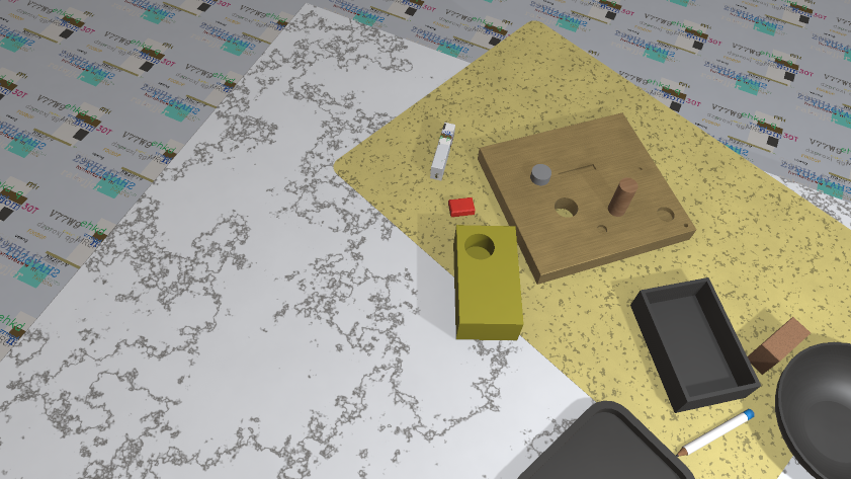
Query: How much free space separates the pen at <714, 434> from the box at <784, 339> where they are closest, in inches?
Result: 1.9 inches
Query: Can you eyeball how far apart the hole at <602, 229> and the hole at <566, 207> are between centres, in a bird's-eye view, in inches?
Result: 2.0 inches
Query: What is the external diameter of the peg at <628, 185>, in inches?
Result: 0.9 inches
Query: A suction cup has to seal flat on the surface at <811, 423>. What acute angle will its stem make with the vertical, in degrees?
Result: 0°
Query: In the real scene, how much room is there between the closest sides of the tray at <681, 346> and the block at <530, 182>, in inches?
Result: 2.3 inches
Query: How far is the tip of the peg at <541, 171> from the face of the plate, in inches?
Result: 0.5 inches
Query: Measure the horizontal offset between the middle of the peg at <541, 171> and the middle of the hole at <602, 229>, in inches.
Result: 4.0 inches
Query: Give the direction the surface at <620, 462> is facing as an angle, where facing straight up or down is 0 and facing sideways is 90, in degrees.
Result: 0°
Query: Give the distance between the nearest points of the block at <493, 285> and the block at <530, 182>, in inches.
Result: 0.4 inches
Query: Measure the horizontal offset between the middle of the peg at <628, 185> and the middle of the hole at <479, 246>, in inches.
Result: 7.5 inches
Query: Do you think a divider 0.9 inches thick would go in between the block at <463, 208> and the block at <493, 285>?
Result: yes
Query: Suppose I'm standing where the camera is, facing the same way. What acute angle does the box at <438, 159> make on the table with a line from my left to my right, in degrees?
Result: 76°
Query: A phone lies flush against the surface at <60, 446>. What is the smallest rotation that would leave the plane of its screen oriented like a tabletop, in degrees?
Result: 0°
